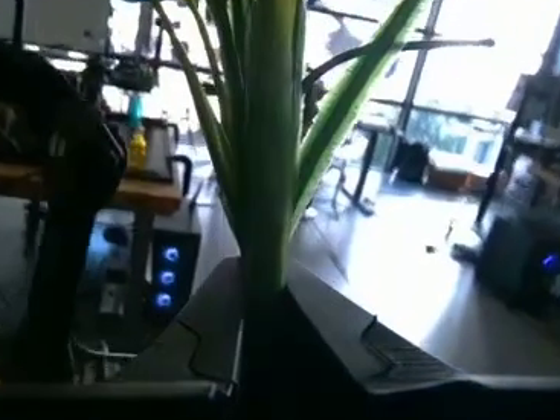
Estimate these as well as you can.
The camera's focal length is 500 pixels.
the spot at pixel <391, 281> observed depth	3.37 metres.
farther from lens, the spot at pixel <292, 151> or the spot at pixel <519, 19>	The spot at pixel <519, 19>.
the stems @ <260, 110> → the spot at pixel <61, 217> length	0.42 metres.
measured distance the spot at pixel <359, 161> to the spot at pixel <292, 151>	4.79 metres.
farther from viewpoint the spot at pixel <61, 217> vs the stems @ <260, 110>	The spot at pixel <61, 217>.
depth at the spot at pixel <363, 356>	0.07 metres.
viewer distance to the spot at pixel <359, 161>	4.80 metres.
